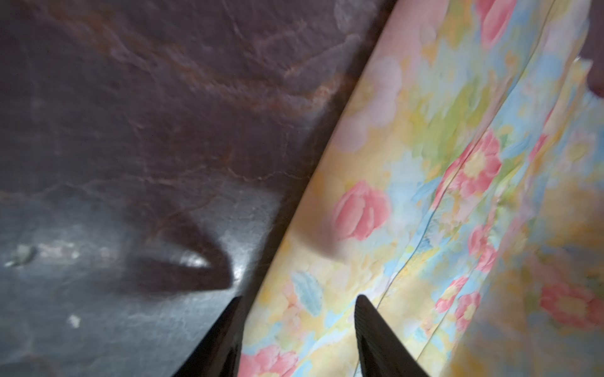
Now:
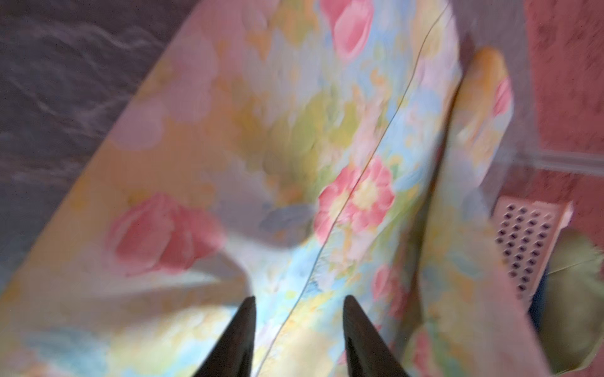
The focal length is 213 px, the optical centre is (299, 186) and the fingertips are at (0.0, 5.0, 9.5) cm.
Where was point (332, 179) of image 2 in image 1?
[458, 155]
